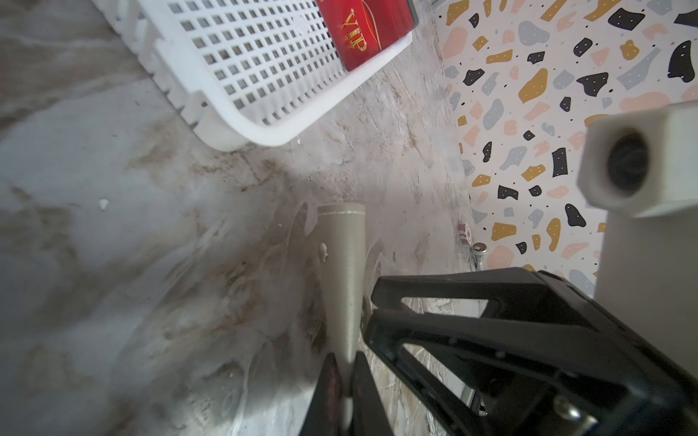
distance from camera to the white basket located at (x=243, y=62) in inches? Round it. It's roughly 5 inches from the lens.
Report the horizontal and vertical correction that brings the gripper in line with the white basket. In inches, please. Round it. 2 inches to the left and 4 inches up, roughly.
